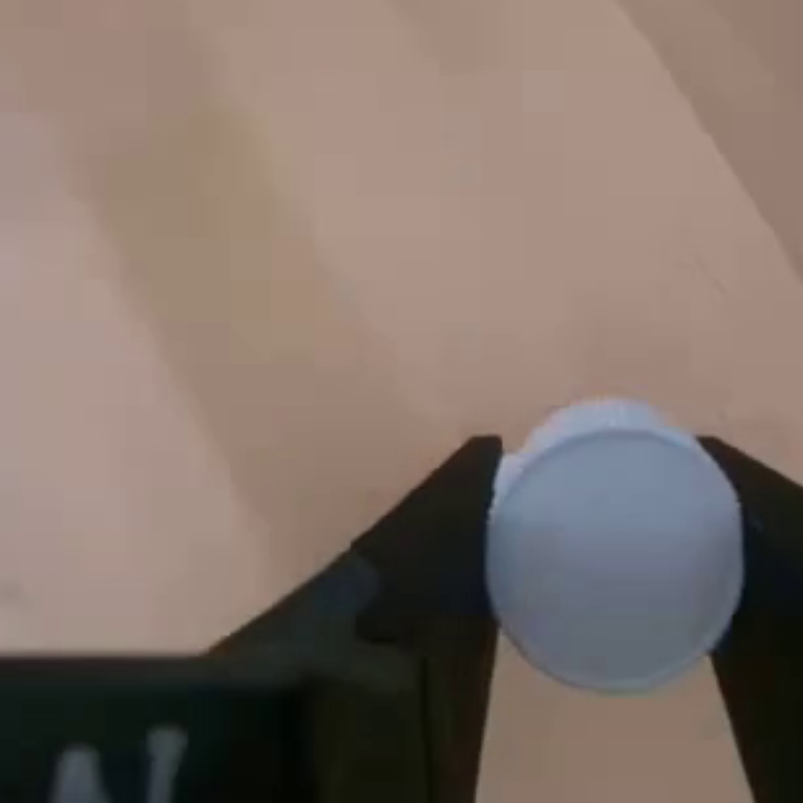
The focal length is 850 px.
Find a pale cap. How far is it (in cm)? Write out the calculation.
Position in the image: (613, 547)
Opposite edges: (614, 401), (614, 694)
Size in the image = 694 - 401 = 293 px
Physical size ~ 2.8 cm
Distance from the camera = focal length * physical size / size in the image = 850 * 2.8 / 293 = 8.1 cm
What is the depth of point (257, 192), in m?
0.214
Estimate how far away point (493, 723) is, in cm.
19.6
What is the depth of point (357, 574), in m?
0.069
